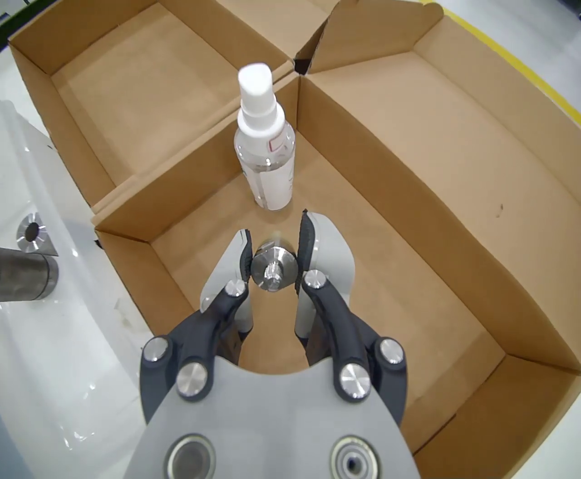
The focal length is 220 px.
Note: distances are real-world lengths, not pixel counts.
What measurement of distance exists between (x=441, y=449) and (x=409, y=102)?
0.31 metres

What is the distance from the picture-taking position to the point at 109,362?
206mm

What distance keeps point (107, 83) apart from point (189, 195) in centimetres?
23.1

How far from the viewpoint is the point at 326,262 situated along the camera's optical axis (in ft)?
0.33

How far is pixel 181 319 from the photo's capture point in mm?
179

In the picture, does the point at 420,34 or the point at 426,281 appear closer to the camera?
the point at 426,281

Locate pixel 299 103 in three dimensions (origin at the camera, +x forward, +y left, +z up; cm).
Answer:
(21.0, -1.7, 12.6)

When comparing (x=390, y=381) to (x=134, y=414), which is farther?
(x=134, y=414)

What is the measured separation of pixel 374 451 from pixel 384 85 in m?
0.26

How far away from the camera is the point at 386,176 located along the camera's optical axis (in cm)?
18.4

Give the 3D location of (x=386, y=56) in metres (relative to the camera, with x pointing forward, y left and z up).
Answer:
(0.238, -0.122, 0.204)

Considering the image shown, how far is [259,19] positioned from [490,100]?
0.939ft

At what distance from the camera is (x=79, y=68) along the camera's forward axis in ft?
0.95

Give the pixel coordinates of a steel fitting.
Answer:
(273,271)

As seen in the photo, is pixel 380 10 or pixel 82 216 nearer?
pixel 380 10

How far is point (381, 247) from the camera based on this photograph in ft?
0.70

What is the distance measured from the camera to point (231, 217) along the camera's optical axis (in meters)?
0.23

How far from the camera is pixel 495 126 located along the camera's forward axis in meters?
0.23
